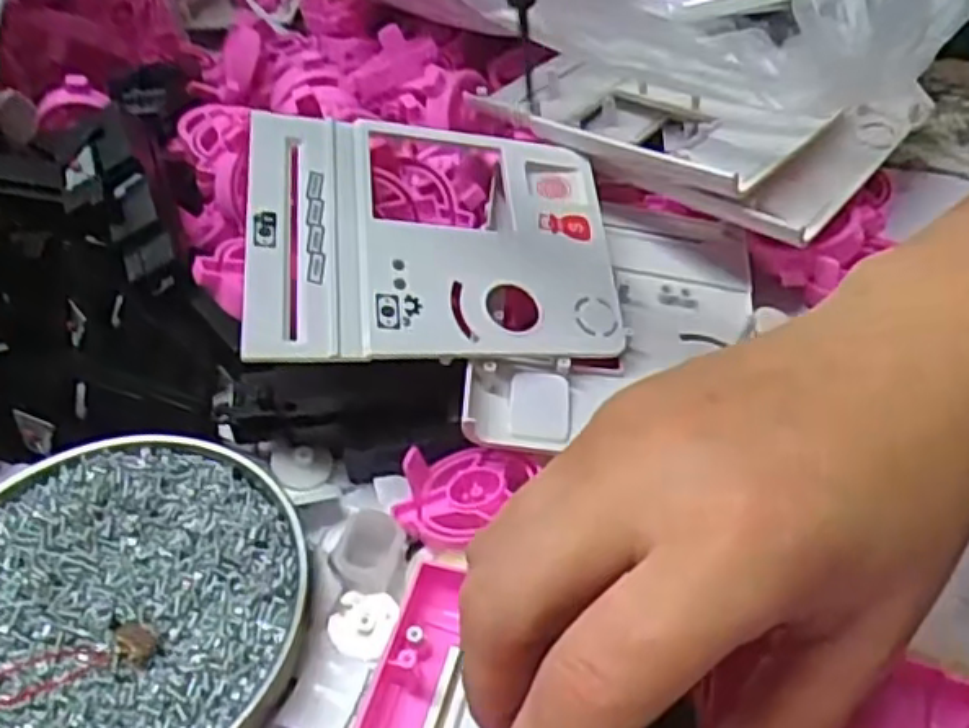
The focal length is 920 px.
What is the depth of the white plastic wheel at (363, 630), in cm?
30.6
